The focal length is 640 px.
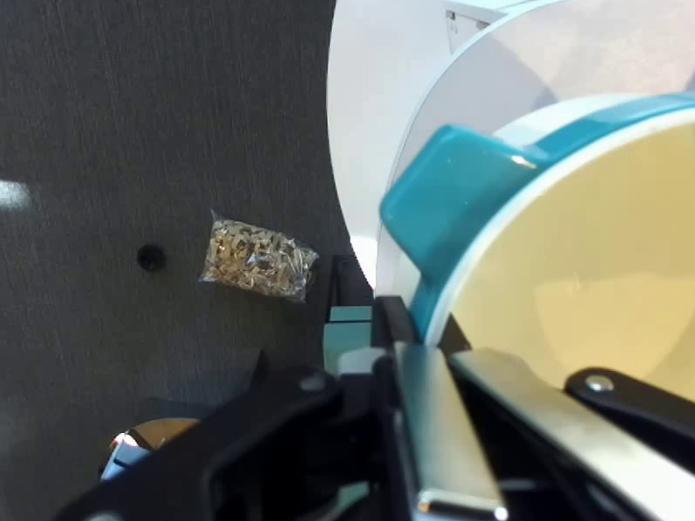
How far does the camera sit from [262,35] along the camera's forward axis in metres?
1.380

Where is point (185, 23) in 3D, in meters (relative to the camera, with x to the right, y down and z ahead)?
(-0.357, -0.524, 1.376)

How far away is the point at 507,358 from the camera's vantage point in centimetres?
13.6

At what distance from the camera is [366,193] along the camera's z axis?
2.437 feet

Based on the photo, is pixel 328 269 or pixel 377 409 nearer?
pixel 377 409

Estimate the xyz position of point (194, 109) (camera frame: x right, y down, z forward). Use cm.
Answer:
(-35.4, -34.9, 144.5)

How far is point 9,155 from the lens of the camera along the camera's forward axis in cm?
150.5

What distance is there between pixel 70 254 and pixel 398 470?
166.3 centimetres

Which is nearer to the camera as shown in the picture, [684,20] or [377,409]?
[377,409]

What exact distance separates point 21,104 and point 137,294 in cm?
54.1

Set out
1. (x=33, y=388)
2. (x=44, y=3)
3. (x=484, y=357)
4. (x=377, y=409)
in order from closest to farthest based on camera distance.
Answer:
(x=377, y=409), (x=484, y=357), (x=44, y=3), (x=33, y=388)

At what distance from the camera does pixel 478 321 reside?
7.47 inches

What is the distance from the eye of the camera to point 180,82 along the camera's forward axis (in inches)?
56.08

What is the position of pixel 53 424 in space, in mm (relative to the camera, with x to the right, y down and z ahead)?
(-849, 476, 1793)

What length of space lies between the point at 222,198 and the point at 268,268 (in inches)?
7.98

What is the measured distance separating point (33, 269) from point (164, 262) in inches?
14.12

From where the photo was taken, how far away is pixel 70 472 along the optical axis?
1.856 metres

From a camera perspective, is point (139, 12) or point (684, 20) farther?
point (139, 12)

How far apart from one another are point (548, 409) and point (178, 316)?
1609 mm

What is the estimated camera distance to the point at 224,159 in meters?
1.486

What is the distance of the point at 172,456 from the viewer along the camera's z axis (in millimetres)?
92

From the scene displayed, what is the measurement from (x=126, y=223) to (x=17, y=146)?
0.320 metres

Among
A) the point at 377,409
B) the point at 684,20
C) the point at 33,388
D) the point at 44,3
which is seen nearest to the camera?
the point at 377,409
